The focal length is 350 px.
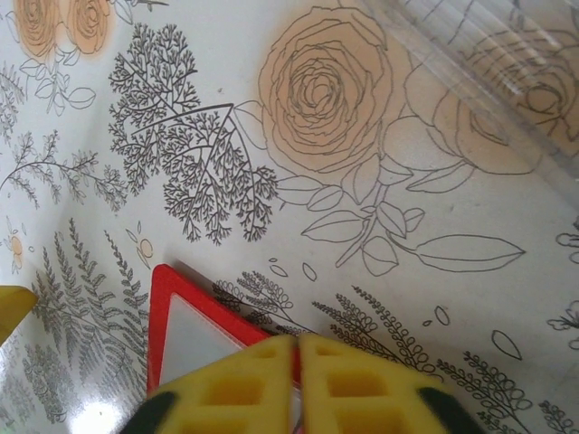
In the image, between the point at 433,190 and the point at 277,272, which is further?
the point at 277,272

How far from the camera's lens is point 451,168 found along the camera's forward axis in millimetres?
73

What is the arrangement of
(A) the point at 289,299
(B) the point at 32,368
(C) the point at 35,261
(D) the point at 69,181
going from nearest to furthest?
(A) the point at 289,299
(D) the point at 69,181
(C) the point at 35,261
(B) the point at 32,368

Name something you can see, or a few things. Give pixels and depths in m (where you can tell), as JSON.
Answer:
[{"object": "card holder", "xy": [163, 298], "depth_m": 0.124}, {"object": "clear plastic sheet", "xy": [470, 72]}]

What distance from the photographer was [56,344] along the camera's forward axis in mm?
197

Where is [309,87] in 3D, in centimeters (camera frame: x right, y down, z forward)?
(0.4, -3.2, 8.8)

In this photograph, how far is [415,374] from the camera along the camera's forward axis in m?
0.068

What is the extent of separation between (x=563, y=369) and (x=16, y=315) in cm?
22.7

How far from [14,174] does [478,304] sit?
22.7cm

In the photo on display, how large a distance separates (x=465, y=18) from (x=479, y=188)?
0.033 metres

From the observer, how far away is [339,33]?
8.1cm

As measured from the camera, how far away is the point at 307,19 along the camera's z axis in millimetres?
85

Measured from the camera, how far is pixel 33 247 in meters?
0.192

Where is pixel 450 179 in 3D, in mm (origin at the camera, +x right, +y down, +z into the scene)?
(33, -8, 74)

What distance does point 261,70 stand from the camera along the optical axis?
94 mm

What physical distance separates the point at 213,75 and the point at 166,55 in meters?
0.022

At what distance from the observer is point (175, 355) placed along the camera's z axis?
0.415 feet

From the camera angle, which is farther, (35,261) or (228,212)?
(35,261)
